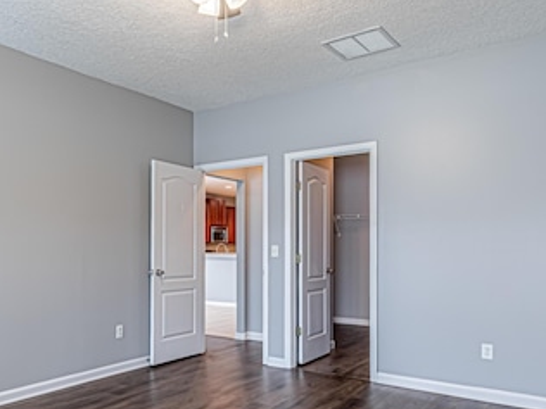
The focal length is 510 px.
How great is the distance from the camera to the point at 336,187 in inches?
338

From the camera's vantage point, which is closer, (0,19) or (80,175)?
(0,19)

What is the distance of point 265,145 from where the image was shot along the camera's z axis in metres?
5.53

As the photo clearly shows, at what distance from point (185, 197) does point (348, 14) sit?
261 centimetres

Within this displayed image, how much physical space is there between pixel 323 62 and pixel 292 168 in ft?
3.75

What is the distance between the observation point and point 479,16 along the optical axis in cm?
394

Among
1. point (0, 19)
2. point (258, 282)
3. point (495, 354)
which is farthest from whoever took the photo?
point (258, 282)

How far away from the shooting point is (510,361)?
14.0 ft

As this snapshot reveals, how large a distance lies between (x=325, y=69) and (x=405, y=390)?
9.51 feet

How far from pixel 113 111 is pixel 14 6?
1.67 m

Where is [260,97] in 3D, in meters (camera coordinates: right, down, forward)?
(-0.18, -1.12, 5.55)

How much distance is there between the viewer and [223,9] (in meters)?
2.98

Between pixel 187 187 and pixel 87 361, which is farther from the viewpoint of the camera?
pixel 187 187

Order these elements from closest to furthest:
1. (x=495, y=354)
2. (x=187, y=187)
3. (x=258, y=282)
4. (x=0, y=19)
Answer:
(x=0, y=19) → (x=495, y=354) → (x=187, y=187) → (x=258, y=282)

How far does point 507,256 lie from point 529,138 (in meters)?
0.91

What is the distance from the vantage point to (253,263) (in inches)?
267

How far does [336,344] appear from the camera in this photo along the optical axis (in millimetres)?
6569

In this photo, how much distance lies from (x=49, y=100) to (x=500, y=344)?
419cm

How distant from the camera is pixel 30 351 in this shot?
12.4ft

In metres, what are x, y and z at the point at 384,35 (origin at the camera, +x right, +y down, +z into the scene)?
(0.79, -1.25, 4.17)

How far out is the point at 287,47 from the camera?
4.27 metres

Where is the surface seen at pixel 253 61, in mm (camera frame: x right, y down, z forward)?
(-206, -1213, 4513)
